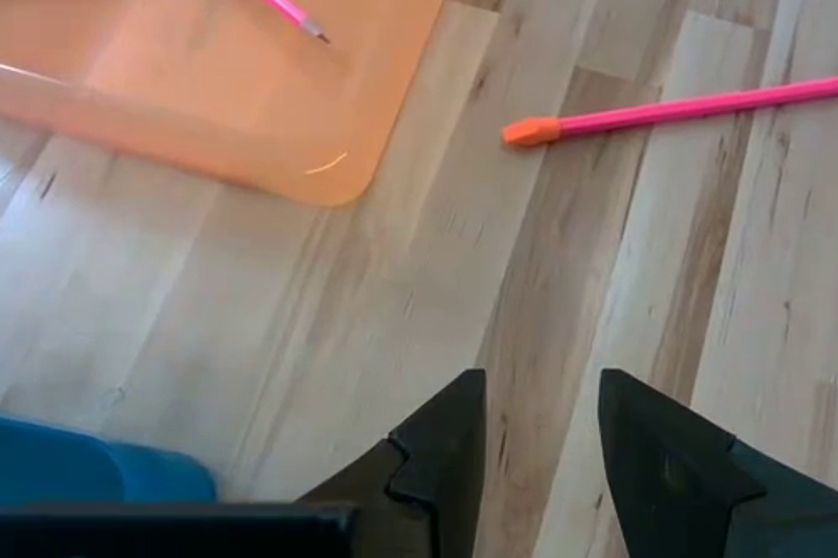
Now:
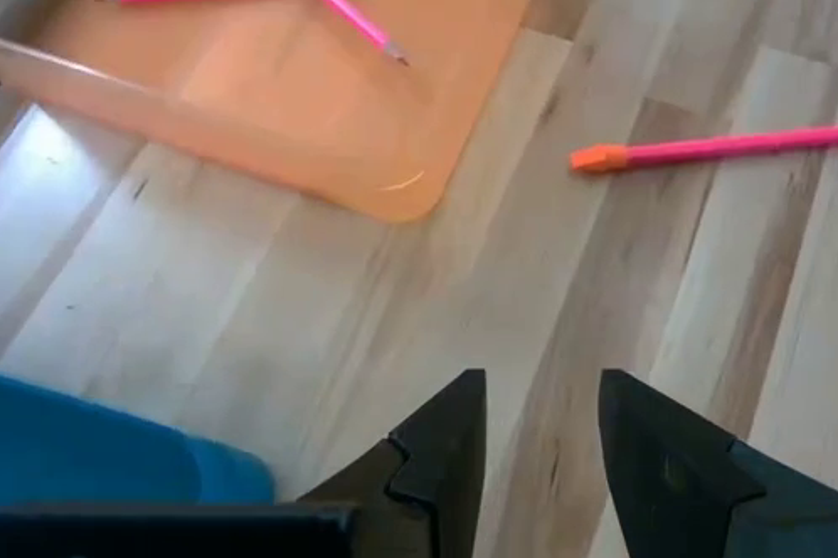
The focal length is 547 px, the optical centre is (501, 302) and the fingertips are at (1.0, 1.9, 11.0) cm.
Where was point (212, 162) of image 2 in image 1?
[127, 152]
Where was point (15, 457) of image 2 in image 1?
out of view
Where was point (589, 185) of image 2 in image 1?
[524, 158]
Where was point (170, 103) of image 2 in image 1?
[78, 93]
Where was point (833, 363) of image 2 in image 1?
[768, 322]
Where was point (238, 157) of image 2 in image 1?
[155, 146]
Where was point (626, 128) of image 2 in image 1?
[557, 99]
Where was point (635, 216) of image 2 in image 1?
[570, 187]
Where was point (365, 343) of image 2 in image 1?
[303, 333]
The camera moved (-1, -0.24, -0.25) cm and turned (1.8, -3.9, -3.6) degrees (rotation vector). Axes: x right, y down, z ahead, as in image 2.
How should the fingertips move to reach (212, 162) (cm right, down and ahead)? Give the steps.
In image 1: (127, 152)
Lens distortion: small, but the point shifts too little to triangulate reliably
Depth ≈ 26.6 cm
Right of the camera ≈ -14.2 cm
Down from the camera ≈ -6.9 cm
Offset = (right, down, depth) - fingertips = (-14.2, -6.9, 26.6) - (1.0, 1.9, 11.0) = (-15.2, -8.8, 15.6) cm
Between the fingers? no
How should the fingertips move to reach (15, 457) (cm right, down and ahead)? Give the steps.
In image 1: out of view, so can't triangulate
Depth ≈ 22.5 cm
Right of the camera ≈ -20.3 cm
Down from the camera ≈ 6.5 cm
Offset = (right, down, depth) - fingertips = (-20.3, 6.5, 22.5) - (1.0, 1.9, 11.0) = (-21.3, 4.6, 11.5) cm
Between the fingers? no
